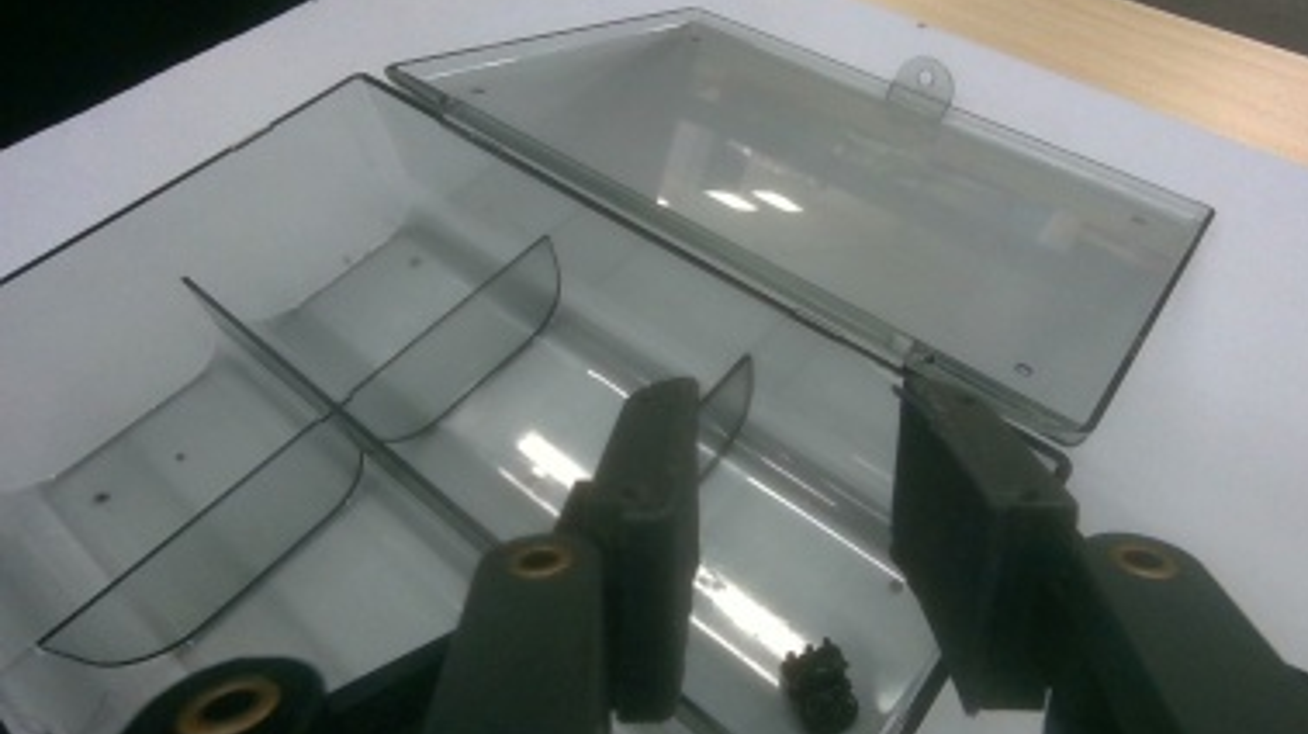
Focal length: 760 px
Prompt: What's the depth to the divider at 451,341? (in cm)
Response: Estimated at 16.8 centimeters.

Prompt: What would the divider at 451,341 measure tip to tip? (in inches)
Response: close to 2.2 inches

